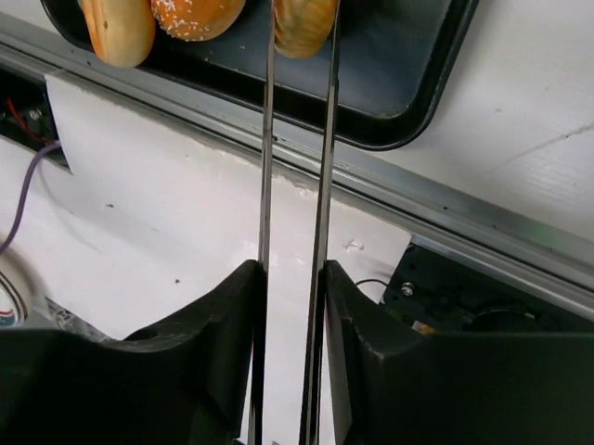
Looking from the camera, how much further away is the spot at <149, 48> than the roll at pixel <304, 23>?
A: 7 cm B: 2 cm C: 4 cm
-> A
Looking from the camera, how much further away is the spot at <18, 59> than the spot at <287, 210>?
A: 7 cm B: 11 cm
-> A
Looking from the camera, how much further away is the spot at <51, 322> than the spot at <63, 290>?
A: 7 cm B: 33 cm C: 12 cm D: 20 cm
-> C
Looking from the camera, how much further away is the spot at <245, 216> than the metal rail at pixel <445, 218>?
A: 7 cm B: 13 cm C: 4 cm
-> A
what depth is the spot at <317, 180> at
A: 107 cm B: 31 cm C: 71 cm D: 47 cm
-> B
